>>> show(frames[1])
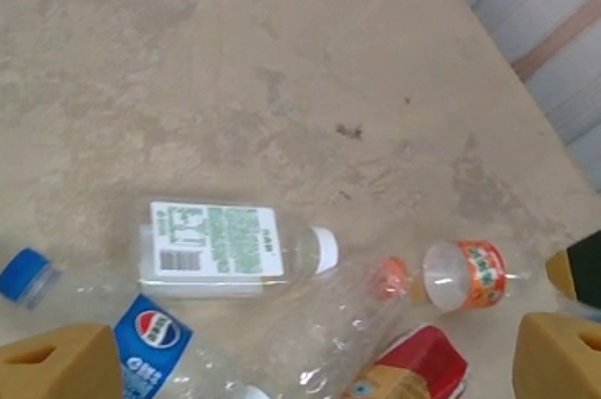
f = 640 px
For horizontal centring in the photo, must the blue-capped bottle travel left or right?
Right.

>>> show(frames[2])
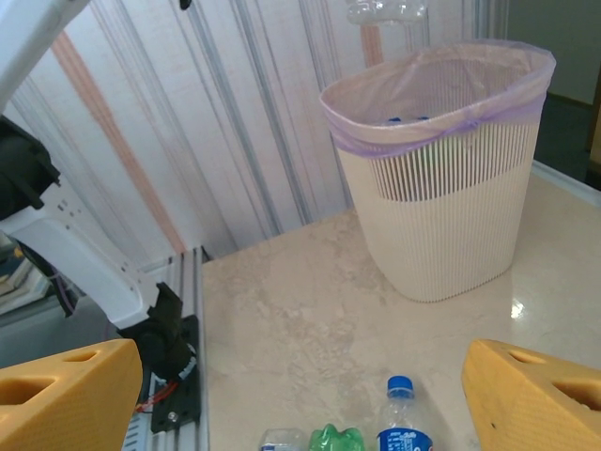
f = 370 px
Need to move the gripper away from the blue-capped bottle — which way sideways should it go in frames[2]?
Left.

